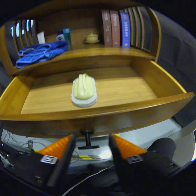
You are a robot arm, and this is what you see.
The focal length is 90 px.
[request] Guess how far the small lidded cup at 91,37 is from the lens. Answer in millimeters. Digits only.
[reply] 372
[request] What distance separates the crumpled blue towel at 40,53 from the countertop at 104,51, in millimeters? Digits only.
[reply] 224
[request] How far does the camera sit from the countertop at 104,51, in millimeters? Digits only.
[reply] 268
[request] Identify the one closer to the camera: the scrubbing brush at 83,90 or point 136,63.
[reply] scrubbing brush at 83,90
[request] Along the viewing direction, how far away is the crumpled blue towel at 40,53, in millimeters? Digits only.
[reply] 223
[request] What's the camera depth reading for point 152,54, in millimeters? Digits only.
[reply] 256
